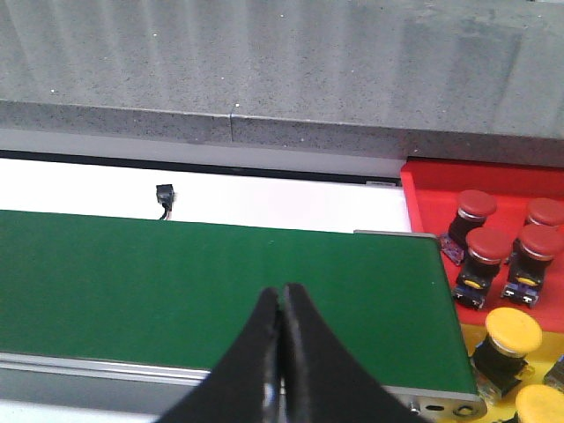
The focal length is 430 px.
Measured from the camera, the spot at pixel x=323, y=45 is 71 cm away.
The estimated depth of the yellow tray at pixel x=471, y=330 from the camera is 37 cm.
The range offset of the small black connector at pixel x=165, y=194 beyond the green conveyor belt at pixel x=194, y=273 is 17 cm.
